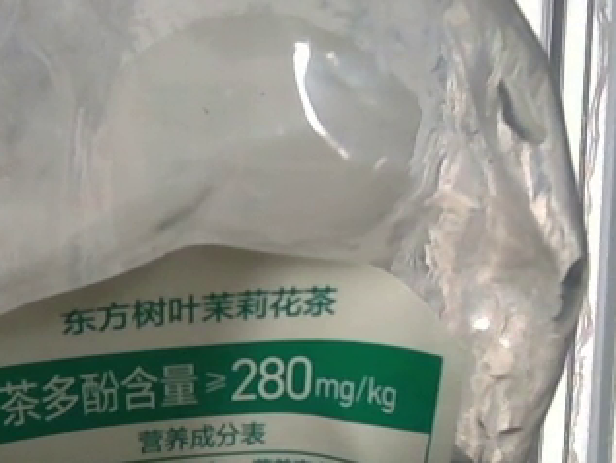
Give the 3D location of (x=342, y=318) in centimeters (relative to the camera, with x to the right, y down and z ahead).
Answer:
(0.3, 0.7, 6.1)

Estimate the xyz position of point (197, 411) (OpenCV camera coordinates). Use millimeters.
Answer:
(-9, 15, 62)

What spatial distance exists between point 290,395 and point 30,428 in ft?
0.07

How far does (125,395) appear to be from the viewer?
0.197 feet

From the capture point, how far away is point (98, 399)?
0.06m

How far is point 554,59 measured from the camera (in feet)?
1.21

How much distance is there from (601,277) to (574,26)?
0.378 ft

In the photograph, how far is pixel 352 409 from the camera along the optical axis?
6.4 cm

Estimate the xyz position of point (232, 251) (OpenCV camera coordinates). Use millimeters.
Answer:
(-6, 2, 58)

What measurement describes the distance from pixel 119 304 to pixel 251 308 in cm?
1.0

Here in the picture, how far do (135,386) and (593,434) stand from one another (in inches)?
13.21

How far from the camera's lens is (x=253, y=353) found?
0.199 feet

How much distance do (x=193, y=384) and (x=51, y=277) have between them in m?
0.01

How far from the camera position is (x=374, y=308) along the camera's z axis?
6.1cm

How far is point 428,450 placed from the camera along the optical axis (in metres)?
0.07

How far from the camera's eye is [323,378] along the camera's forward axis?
6.3 cm

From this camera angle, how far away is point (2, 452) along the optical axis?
0.197 ft
